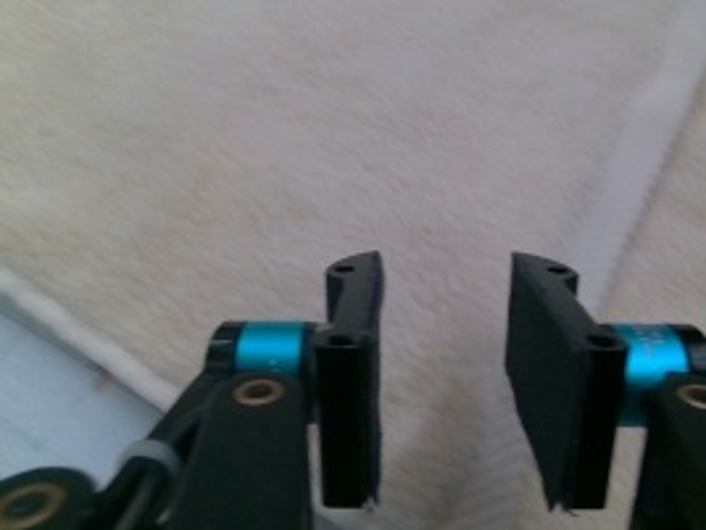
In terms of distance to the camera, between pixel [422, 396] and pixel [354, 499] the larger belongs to pixel [422, 396].
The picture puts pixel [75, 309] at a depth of 6.0 inches.
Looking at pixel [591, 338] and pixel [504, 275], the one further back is pixel [504, 275].
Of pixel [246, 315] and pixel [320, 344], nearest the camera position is pixel [320, 344].
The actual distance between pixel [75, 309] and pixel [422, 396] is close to 3.7 inches.
